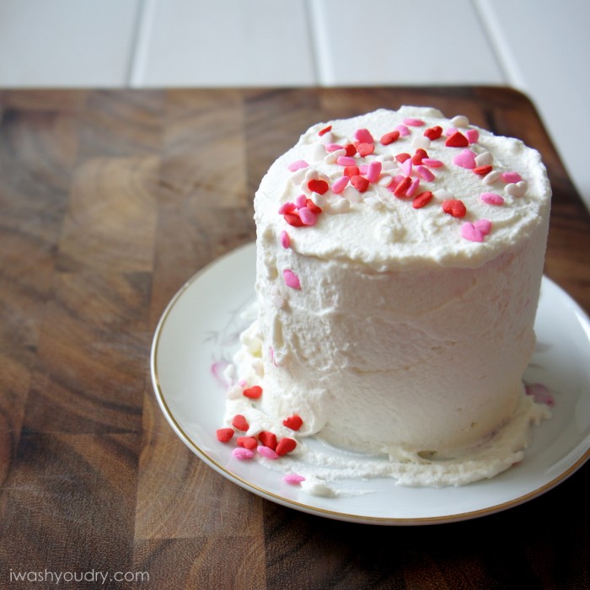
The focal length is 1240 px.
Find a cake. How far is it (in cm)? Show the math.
Position in the image: (394, 298)
Endpoints: (363, 474), (431, 109)
Apparent span = √((431 - 363)² + (474 - 109)²) = 371 px
Actual span ≈ 11.5 cm
Depth = focal length × actual span / apparent span = 1240 × 11.5 / 371 = 38.4 cm
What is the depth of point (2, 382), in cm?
44.2
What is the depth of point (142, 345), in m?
0.459
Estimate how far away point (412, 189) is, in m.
0.378
